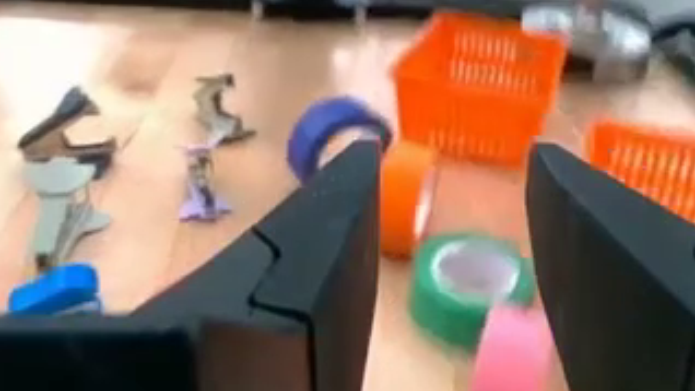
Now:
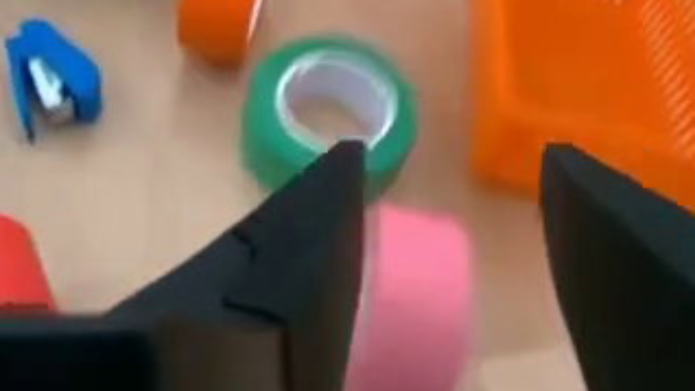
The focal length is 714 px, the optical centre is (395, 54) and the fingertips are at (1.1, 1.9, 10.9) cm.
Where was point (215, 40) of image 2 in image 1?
[394, 238]
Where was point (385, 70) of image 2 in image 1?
[512, 252]
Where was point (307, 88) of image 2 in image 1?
[456, 265]
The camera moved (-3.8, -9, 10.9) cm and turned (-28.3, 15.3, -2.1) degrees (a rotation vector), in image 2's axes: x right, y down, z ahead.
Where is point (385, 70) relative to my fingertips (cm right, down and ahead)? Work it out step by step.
Same point in image 1: (512, 252)
Lens distortion: small
Corrected for the turn = (512, 252) rotated by (28.3, -15.3, 2.1) degrees = (315, -110)
Parallax in y = -110 - 70 = -180 px
Pixels from centre = -110 - 54 = -164 px
Depth = (focal length * move down - pixels from centre * move ahead) / parallax = (714 * (-9) - (-164) * 10.9) / (-180) = (-6426 - (-1787.6)) / (-180) = -4638.4 / (-180) = 25.8 cm
Right of the camera = (x - centre x) * depth / focal length = (385 - 395) * 25.8 / 714 = -0.4 cm
Down from the camera = (y - centre y) * depth / focal length = (70 - 54) * 25.8 / 714 = 0.6 cm
Offset = (right, down, depth) - fingertips = (-0.4, 0.6, 25.8) - (1.1, 1.9, 10.9) = (-1.5, -1.3, 14.9) cm
If I closed now, would that point be between the fingertips? no
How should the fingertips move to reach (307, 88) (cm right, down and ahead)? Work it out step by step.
Same point in image 1: (456, 265)
Lens distortion: small
Corrected for the turn = (456, 265) rotated by (28.3, -15.3, 2.1) degrees = (259, -99)
Parallax in y = -99 - 88 = -187 px
Pixels from centre = -99 - 54 = -153 px
Depth = (focal length * move down - pixels from centre * move ahead) / parallax = (714 * (-9) - (-153) * 10.9) / (-187) = (-6426 - (-1667.7)) / (-187) = -4758.3 / (-187) = 25.4 cm
Right of the camera = (x - centre x) * depth / focal length = (307 - 395) * 25.4 / 714 = -3.1 cm
Down from the camera = (y - centre y) * depth / focal length = (88 - 54) * 25.4 / 714 = 1.2 cm
Offset = (right, down, depth) - fingertips = (-3.1, 1.2, 25.4) - (1.1, 1.9, 10.9) = (-4.2, -0.7, 14.5) cm
If I closed now, would that point be between the fingertips? no
